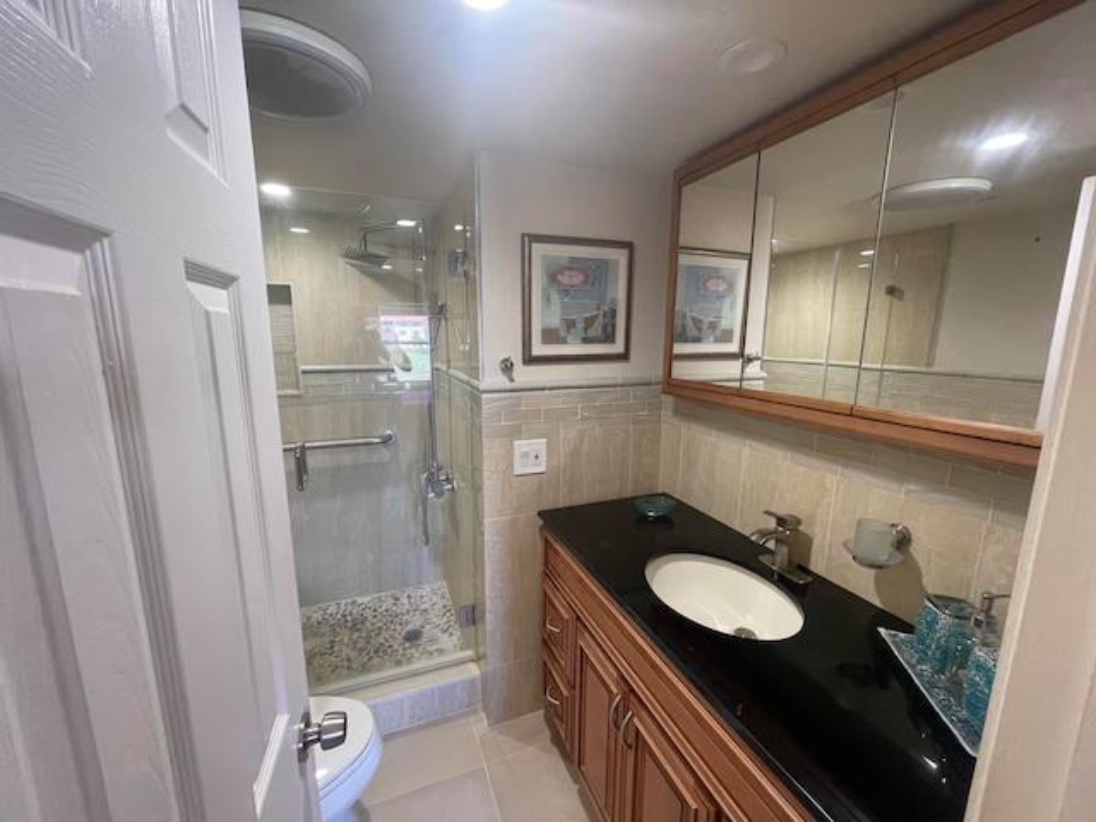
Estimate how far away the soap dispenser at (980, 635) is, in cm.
78.4
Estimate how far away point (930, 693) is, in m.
0.797
